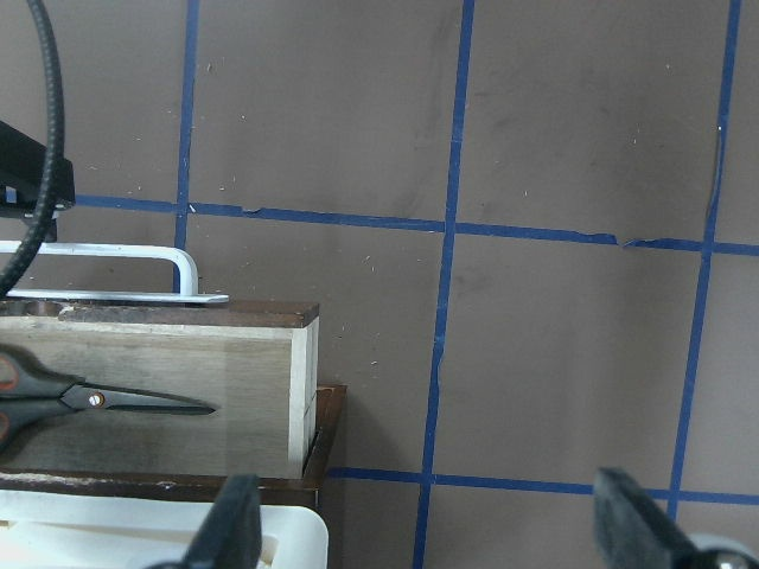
Prompt: Is the handle located at (x=19, y=414) leftward or rightward of the gripper? Reply in plain English.
Response: It's left for the handle located at (x=19, y=414).

